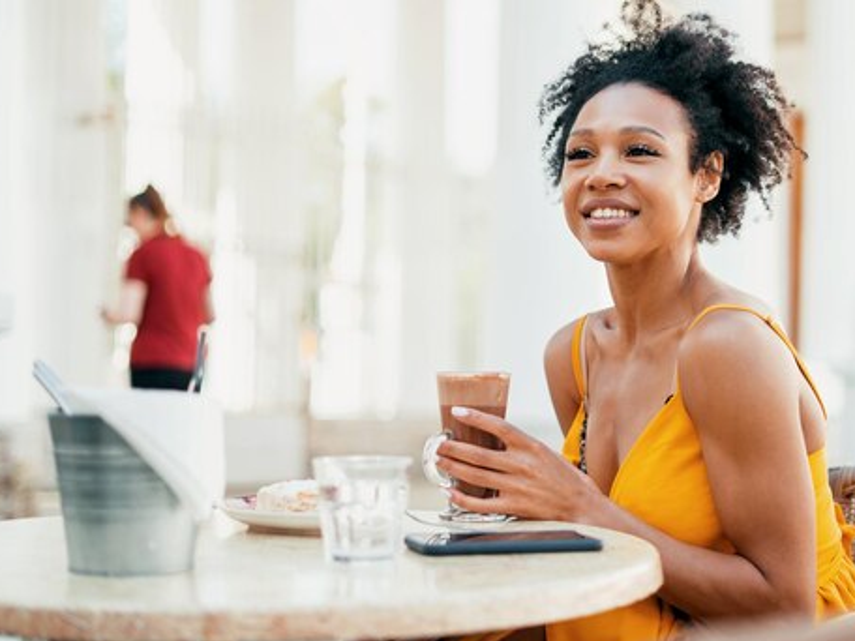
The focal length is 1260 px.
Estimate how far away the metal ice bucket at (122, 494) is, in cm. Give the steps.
Edges: (95, 415), (95, 575)
True span across the view ≈ 15.5 cm
Span in pixels = 575 - 415 = 160 px
Distance from the camera = focal length · true span / span in pixels = 1260 · 15.5 / 160 = 122.1 cm
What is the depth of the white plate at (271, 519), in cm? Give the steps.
Edges: (223, 509), (320, 527)
True span across the view ≈ 12.6 cm
Span in pixels = √((320 - 223)² + (527 - 509)²) = 99 px
Distance from the camera = focal length · true span / span in pixels = 1260 · 12.6 / 99 = 160.4 cm
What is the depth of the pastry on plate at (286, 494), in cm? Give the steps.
Edges: (254, 496), (319, 496)
True span across the view ≈ 8.7 cm
Span in pixels = 319 - 254 = 65 px
Distance from the camera = focal length · true span / span in pixels = 1260 · 8.7 / 65 = 168.6 cm
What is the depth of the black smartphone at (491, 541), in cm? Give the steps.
Edges: (405, 545), (602, 541)
True span across the view ≈ 22.2 cm
Span in pixels = √((602 - 405)² + (545 - 541)²) = 197 px
Distance from the camera = focal length · true span / span in pixels = 1260 · 22.2 / 197 = 142.0 cm
